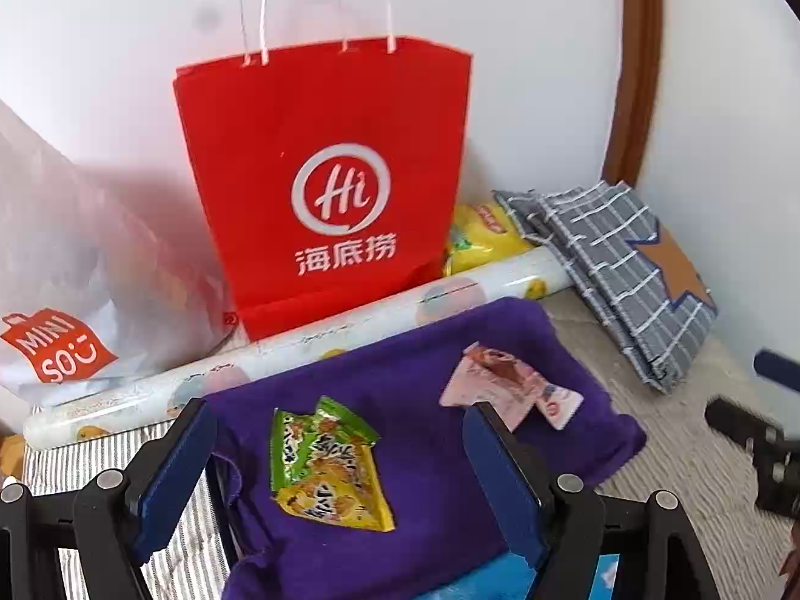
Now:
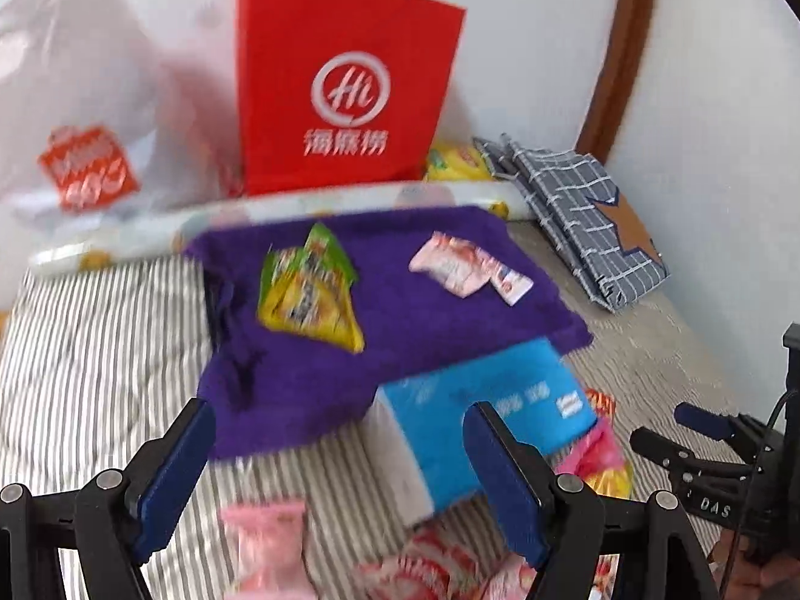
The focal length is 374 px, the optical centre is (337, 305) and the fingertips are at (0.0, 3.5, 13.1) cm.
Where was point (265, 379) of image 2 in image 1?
[291, 573]
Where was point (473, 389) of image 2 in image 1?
[513, 587]
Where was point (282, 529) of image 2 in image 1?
out of view
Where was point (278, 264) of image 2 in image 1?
[287, 442]
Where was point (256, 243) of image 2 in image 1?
[259, 403]
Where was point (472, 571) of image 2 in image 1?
out of view
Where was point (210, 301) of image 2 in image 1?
[219, 488]
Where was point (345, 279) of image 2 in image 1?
[366, 444]
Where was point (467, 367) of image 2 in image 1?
[506, 561]
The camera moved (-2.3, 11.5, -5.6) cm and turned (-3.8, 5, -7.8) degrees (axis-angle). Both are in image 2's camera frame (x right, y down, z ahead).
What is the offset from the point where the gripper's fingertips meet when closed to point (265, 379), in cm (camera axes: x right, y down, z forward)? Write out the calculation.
Match in image 1: (291, 573)
Lens distortion: too large to triangulate
Estimated depth ≈ 28.1 cm
Right of the camera ≈ -5.5 cm
Down from the camera ≈ 5.7 cm
Offset = (right, down, depth) - fingertips = (-5.5, 5.7, 28.1) - (0.0, 3.5, 13.1) = (-5.5, 2.2, 15.0) cm
Would the fingertips close on that exact spot? no
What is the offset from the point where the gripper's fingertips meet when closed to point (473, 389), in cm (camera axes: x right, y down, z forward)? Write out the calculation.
Match in image 1: (513, 587)
Lens distortion: too large to triangulate
Estimated depth ≈ 22.7 cm
Right of the camera ≈ 8.8 cm
Down from the camera ≈ 5.4 cm
Offset = (right, down, depth) - fingertips = (8.8, 5.4, 22.7) - (0.0, 3.5, 13.1) = (8.8, 1.9, 9.6) cm
Would the fingertips close on that exact spot? no
